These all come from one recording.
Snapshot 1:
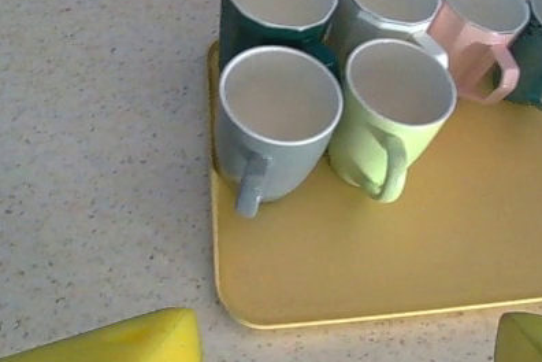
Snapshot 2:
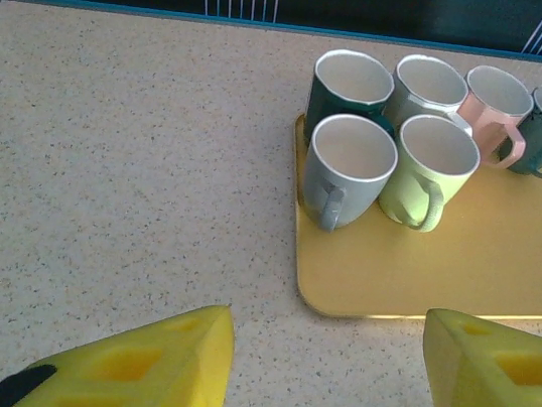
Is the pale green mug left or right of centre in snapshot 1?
right
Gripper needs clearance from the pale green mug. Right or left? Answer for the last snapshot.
left
